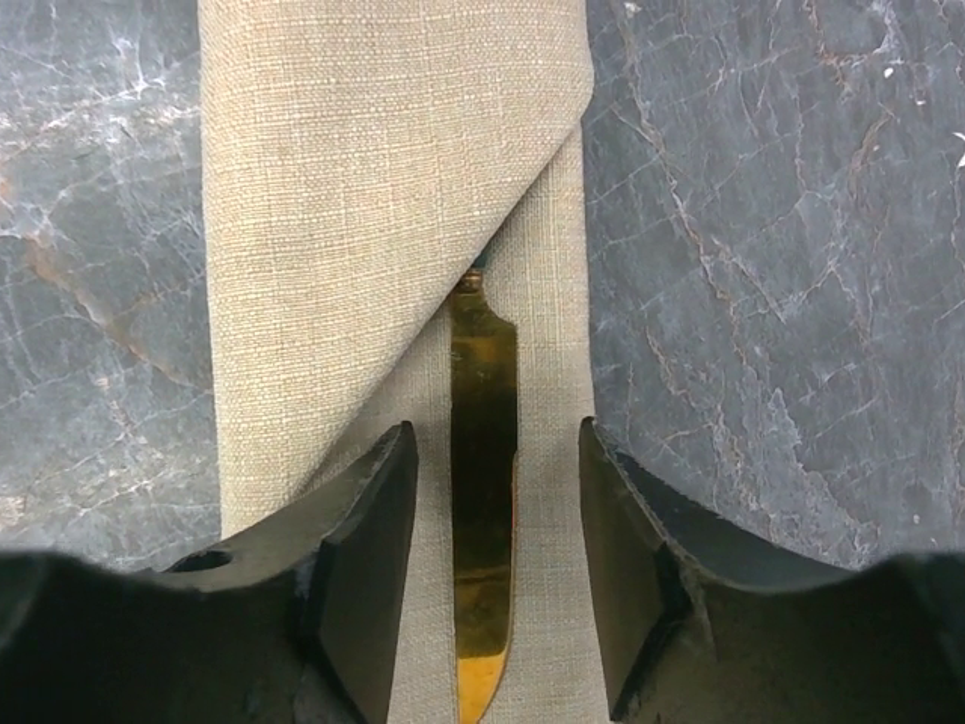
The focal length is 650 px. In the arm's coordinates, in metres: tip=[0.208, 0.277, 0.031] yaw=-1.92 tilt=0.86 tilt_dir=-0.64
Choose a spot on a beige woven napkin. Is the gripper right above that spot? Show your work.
Beige woven napkin: at (394, 106)
Where the gripper would land: (491, 433)
Error right in the image: about -0.023 m
Error up in the image: about 0.071 m
Image right, in the arm's axes = (cos(yaw), sin(yaw)) = (cos(-1.92), sin(-1.92)) = (-0.342, -0.940)
Image up, in the arm's axes = (-sin(yaw), cos(yaw)) = (0.940, -0.342)
Move = error right * image right + error up * image up = -0.023 * (-0.342, -0.940) + 0.071 * (0.940, -0.342) = (0.075, -0.003) m
New position = tip + move = (0.208, 0.277) + (0.075, -0.003) = (0.283, 0.274) m
Length of the move = sqrt(0.075^2 + (-0.003)^2) = 0.075 m
Lined up (within 0.02 m)? 0.075 >= 0.02, so no
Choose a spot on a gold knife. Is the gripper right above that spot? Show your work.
Gold knife: at (483, 335)
Where the gripper would land: (491, 433)
Error right in the image: about -0.002 m
Error up in the image: about 0.023 m
Image right, in the arm's axes = (cos(yaw), sin(yaw)) = (cos(-1.92), sin(-1.92)) = (-0.342, -0.940)
Image up, in the arm's axes = (-sin(yaw), cos(yaw)) = (0.940, -0.342)
Move = error right * image right + error up * image up = -0.002 * (-0.342, -0.940) + 0.023 * (0.940, -0.342) = (0.022, -0.006) m
New position = tip + move = (0.208, 0.277) + (0.022, -0.006) = (0.230, 0.271) m
Length of the move = sqrt(0.022^2 + (-0.006)^2) = 0.023 m
Lined up (within 0.02 m)? 0.023 >= 0.02, so no
